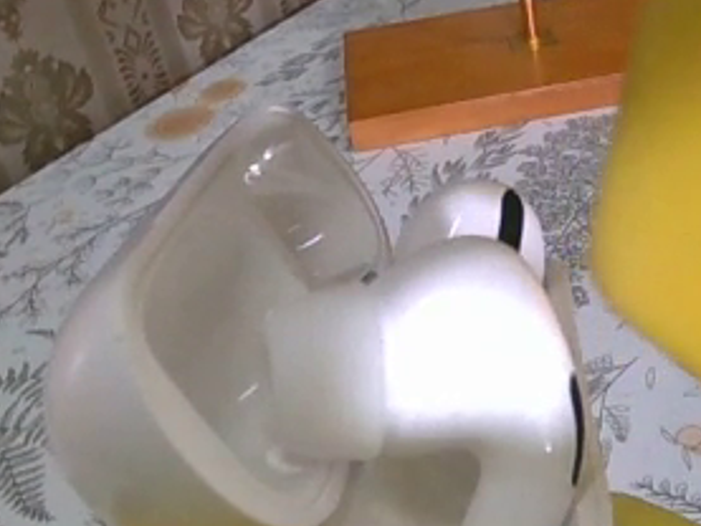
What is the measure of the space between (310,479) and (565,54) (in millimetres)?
488

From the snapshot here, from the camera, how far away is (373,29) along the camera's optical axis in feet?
1.947

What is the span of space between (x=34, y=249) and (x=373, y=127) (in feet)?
0.579

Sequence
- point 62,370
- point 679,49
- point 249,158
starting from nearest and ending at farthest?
point 679,49, point 62,370, point 249,158

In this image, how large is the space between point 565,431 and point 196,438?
2.4cm

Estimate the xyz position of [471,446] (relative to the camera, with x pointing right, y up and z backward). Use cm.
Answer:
(0.8, -1.2, -6.5)

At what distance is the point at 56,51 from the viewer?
57.6 cm

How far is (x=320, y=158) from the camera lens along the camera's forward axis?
0.102m

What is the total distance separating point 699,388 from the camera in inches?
12.98

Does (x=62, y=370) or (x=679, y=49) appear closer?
(x=679, y=49)

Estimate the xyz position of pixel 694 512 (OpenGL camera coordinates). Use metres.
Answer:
(0.103, -0.075, -0.291)

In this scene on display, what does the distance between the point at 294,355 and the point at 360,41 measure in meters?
0.534

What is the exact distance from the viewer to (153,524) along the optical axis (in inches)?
2.48

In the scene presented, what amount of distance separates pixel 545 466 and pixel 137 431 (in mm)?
26

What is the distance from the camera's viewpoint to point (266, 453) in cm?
6.4

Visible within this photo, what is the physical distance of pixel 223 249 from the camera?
0.077 metres

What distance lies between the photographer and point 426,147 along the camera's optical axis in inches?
19.70

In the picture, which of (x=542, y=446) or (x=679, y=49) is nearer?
(x=679, y=49)

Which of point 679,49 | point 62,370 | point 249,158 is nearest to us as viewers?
point 679,49

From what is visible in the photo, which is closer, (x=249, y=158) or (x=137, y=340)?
(x=137, y=340)

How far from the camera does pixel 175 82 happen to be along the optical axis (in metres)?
0.648

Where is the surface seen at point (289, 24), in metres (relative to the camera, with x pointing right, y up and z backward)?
(-0.041, 0.165, -0.677)

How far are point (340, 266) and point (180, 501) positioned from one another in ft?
0.128
